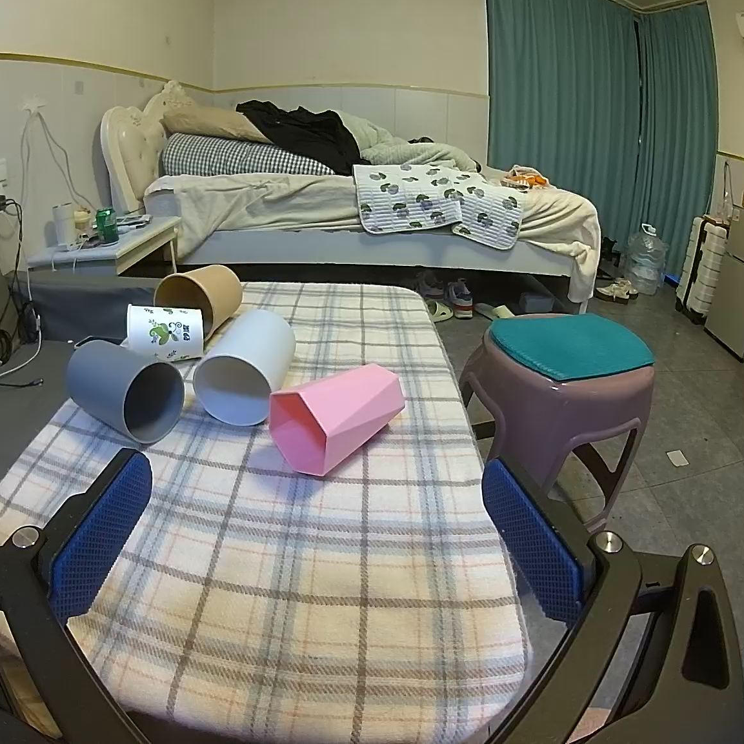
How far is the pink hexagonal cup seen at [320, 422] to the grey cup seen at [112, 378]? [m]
about 0.169 metres
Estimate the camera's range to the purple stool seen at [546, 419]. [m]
about 0.467 metres
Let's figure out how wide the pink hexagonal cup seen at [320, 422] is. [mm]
about 57 millimetres
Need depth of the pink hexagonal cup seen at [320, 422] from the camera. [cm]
about 25.2 centimetres
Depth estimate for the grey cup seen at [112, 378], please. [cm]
about 28.5 centimetres
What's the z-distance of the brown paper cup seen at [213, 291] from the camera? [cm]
about 44.4 centimetres
